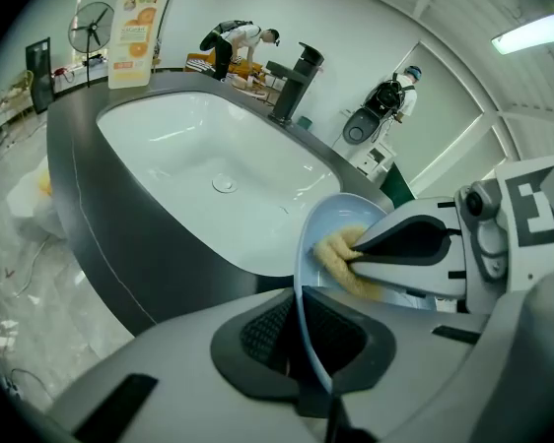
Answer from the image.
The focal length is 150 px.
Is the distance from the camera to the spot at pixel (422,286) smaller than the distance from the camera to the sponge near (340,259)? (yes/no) Yes.
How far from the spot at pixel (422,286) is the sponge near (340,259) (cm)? 7.1
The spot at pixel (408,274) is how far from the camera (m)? 0.084
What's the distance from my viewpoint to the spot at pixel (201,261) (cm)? 11.0
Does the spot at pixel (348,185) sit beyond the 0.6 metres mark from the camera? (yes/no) No.
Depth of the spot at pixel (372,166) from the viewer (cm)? 188.0
